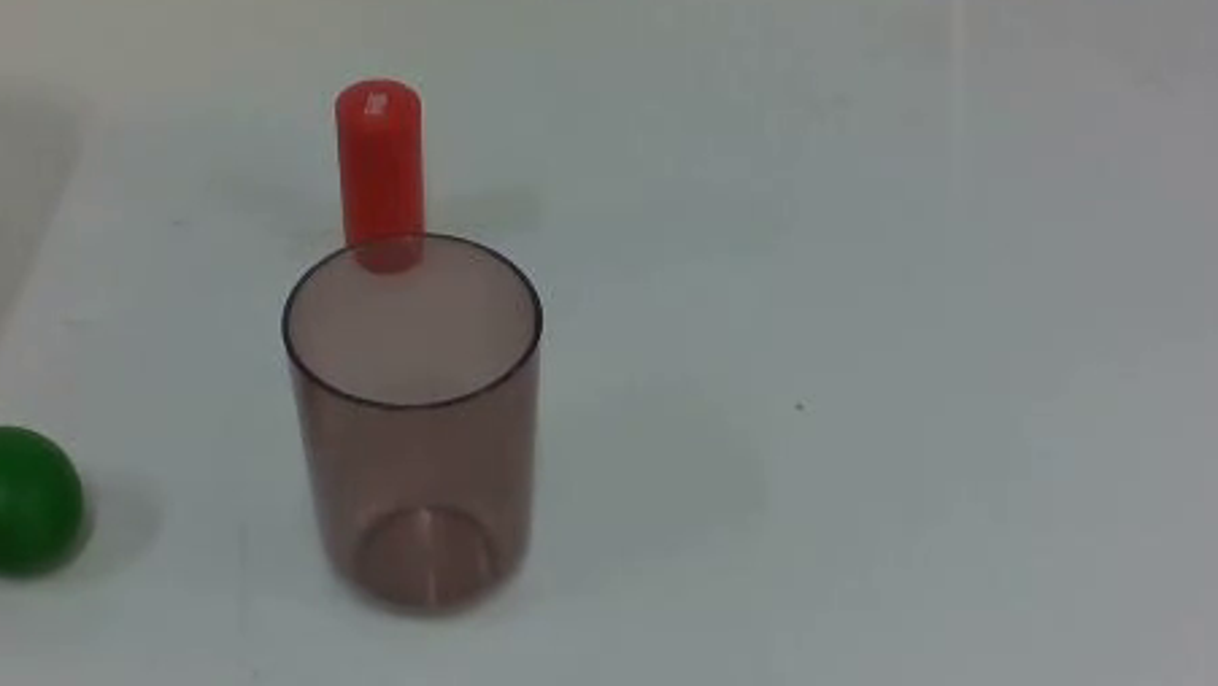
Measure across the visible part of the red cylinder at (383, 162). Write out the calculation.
Physical size ≈ 2.9 cm
Edge pixels: (337, 164), (421, 162)
Apparent size = sqrt((421 - 337)^2 + (164 - 162)^2) = 84 px
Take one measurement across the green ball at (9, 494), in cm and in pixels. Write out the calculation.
Physical size ≈ 4.4 cm
Edge pixels: (9, 428), (9, 576)
Apparent size = 576 - 428 = 148 px
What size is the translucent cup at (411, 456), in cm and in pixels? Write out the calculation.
Physical size ≈ 10.9 cm
Edge pixels: (411, 236), (411, 609)
Apparent size = 609 - 236 = 373 px
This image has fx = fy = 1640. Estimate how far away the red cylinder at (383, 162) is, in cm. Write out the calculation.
Distance = focal length * physical size / apparent size = 1640 * 2.9 / 84 = 56.6 cm
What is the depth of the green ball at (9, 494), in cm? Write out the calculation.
Distance = focal length * physical size / apparent size = 1640 * 4.4 / 148 = 48.8 cm
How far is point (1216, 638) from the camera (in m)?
0.49
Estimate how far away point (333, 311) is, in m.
0.45
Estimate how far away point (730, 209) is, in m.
0.62
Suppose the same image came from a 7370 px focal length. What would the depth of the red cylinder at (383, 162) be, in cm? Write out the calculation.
Distance = focal length * physical size / apparent size = 7370 * 2.9 / 84 = 254.4 cm
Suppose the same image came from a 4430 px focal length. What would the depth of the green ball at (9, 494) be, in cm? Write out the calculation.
Distance = focal length * physical size / apparent size = 4430 * 4.4 / 148 = 131.7 cm
